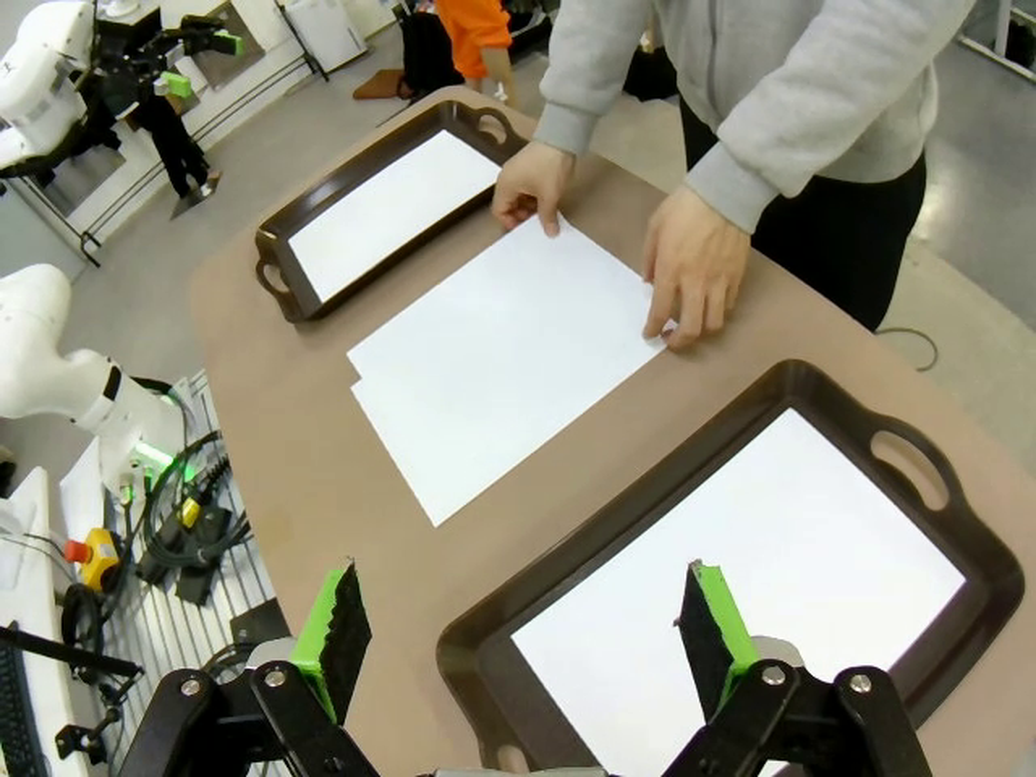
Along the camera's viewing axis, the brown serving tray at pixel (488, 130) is 82 centimeters out.
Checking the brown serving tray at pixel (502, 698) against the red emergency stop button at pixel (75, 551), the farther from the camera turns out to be the red emergency stop button.
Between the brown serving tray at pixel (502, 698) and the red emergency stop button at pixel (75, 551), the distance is 77 centimeters.
